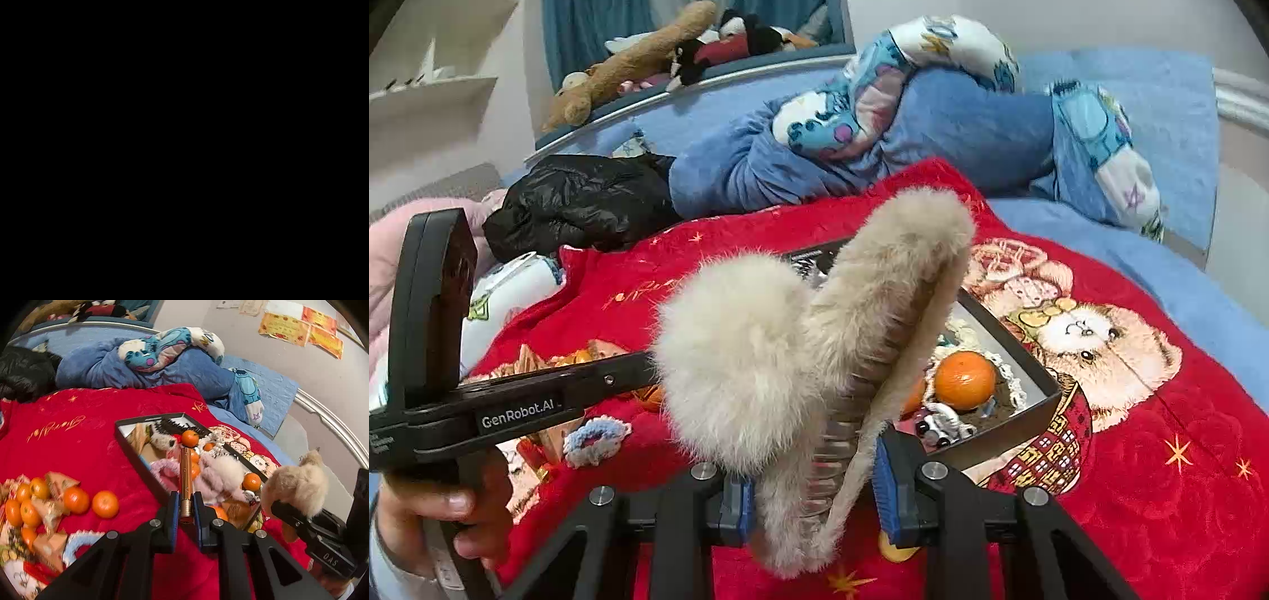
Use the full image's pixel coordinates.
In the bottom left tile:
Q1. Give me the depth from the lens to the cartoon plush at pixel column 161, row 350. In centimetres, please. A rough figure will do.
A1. 51 cm.

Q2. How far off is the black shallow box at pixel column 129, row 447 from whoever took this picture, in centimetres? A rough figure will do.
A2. 23 cm.

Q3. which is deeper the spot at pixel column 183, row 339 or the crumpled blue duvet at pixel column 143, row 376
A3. The crumpled blue duvet at pixel column 143, row 376.

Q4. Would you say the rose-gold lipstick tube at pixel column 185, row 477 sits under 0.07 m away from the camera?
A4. No.

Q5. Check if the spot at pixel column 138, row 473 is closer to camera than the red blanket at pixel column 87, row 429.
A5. Yes.

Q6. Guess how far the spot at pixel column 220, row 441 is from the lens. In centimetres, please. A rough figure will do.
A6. 28 cm.

